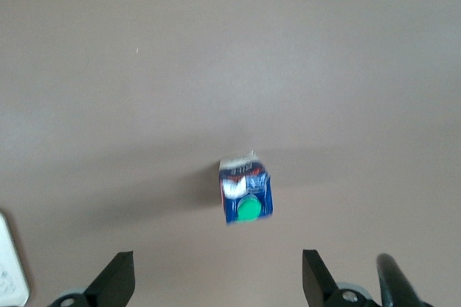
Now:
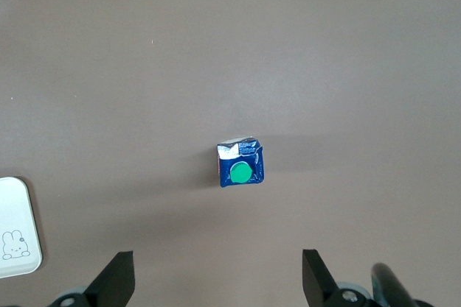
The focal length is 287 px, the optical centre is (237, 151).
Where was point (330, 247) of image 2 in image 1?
[336, 261]
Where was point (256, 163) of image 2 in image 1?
[265, 195]
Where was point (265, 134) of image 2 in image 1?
[268, 148]
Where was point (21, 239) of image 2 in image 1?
[4, 273]
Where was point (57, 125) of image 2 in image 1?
[35, 148]
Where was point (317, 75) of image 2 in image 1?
[322, 82]
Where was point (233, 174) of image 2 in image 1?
[241, 212]
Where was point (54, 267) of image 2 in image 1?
[44, 300]
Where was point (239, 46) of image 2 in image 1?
[236, 53]
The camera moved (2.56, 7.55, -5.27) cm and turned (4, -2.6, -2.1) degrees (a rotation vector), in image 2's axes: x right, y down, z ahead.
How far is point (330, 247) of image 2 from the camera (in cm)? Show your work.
Match in image 1: (336, 261)
Lens distortion: small
With the camera's turn undone = (336, 261) rotated by (-4, 2.6, 2.1) degrees = (349, 291)
Parallax in y = 291 − 247 = 44 px
Pixels from centre = 291 − 151 = 140 px
Depth = (focal length × move down − pixels from centre × move ahead) ÷ parallax = (287 × 7.55 − 140 × (-5.27)) ÷ 44 = (2166.85 − (-737.8)) ÷ 44 = 2904.65 ÷ 44 = 66.0 cm
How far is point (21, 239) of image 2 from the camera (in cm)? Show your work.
Match in image 1: (4, 273)
Lens distortion: small
With the camera's turn undone = (4, 273) rotated by (-4, 2.6, 2.1) degrees = (14, 284)
Parallax in y = 284 − 239 = 45 px
Pixels from centre = 284 − 151 = 133 px
Depth = (focal length × move down − pixels from centre × move ahead) ÷ parallax = (287 × 7.55 − 133 × (-5.27)) ÷ 45 = (2166.85 − (-700.91)) ÷ 45 = 2867.76 ÷ 45 = 63.7 cm
